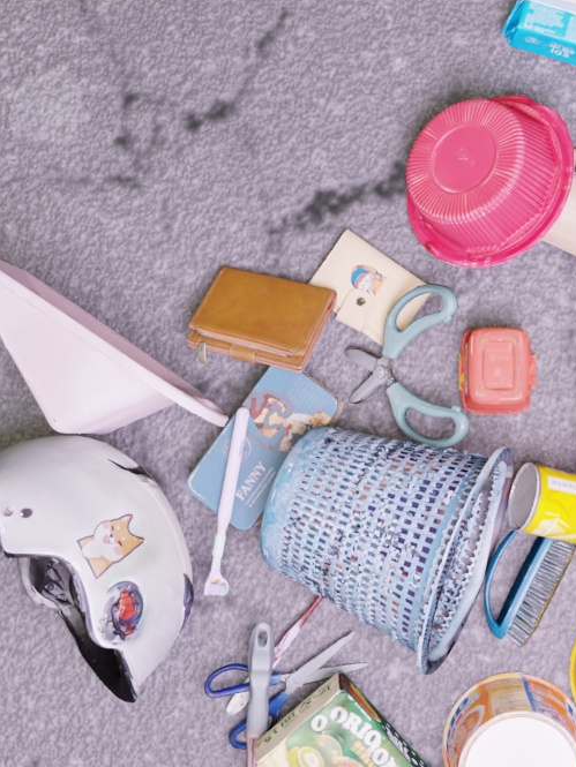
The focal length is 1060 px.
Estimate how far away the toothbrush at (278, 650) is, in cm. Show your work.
Edges: (321, 598), (228, 713)
True span across the view ~ 15.4 cm
Span in the image = sqrt((321 - 228)**2 + (713 - 598)**2) = 148 px
Depth = focal length * true span / span in the image = 1060 * 15.4 / 148 = 110.3 cm
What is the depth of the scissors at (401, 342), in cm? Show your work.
Edges: (424, 284), (425, 445)
True span across the view ~ 16.5 cm
Span in the image = sqrt((425 - 424)**2 + (445 - 284)**2) = 161 px
Depth = focal length * true span / span in the image = 1060 * 16.5 / 161 = 108.6 cm
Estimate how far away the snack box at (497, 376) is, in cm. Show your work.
Edges: (497, 326), (497, 414)
True span across the view ~ 9.1 cm
Span in the image = 414 - 326 = 88 px
Depth = focal length * true span / span in the image = 1060 * 9.1 / 88 = 109.6 cm
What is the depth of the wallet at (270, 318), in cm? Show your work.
Edges: (196, 310), (319, 336)
True span across the view ~ 13.1 cm
Span in the image = sqrt((319 - 196)**2 + (336 - 310)**2) = 126 px
Depth = focal length * true span / span in the image = 1060 * 13.1 / 126 = 110.2 cm
